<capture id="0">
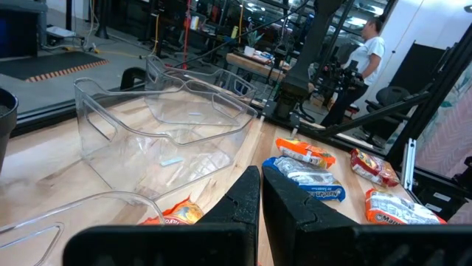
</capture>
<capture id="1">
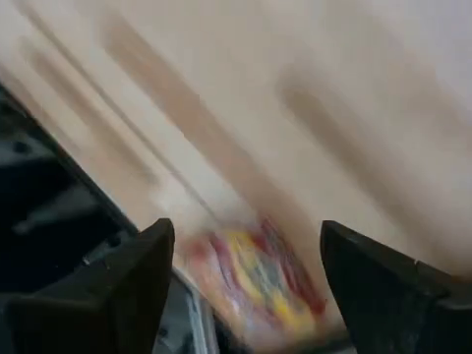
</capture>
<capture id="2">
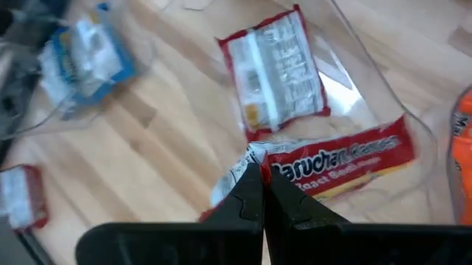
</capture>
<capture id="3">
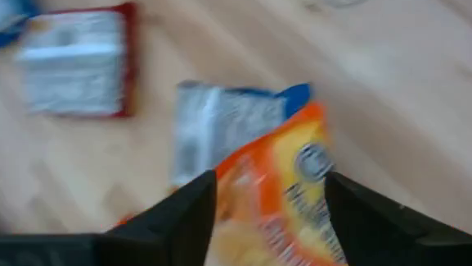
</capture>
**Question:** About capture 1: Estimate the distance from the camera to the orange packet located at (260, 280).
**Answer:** 11.9 inches.

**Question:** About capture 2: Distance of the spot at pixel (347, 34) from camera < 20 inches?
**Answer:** Yes.

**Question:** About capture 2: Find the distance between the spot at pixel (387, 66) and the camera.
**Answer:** 10.2 inches.

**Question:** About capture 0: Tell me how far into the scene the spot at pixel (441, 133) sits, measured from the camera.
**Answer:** 136.8 inches.

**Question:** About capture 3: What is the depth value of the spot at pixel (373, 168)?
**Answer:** 7.4 inches.

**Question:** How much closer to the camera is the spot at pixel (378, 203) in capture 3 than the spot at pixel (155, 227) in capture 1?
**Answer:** 0.9 inches.

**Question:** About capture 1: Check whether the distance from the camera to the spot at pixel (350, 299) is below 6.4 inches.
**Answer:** Yes.

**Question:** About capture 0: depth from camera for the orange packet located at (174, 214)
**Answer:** 10.4 inches.

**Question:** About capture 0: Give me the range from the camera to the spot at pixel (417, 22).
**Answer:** 175.6 inches.

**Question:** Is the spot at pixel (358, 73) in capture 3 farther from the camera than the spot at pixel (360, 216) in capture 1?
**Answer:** No.

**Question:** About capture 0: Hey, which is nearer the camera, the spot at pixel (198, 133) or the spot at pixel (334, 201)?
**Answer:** The spot at pixel (334, 201).

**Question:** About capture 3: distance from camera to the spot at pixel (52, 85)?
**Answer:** 10.2 inches.

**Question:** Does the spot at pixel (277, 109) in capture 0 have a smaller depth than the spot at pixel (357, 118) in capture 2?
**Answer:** No.

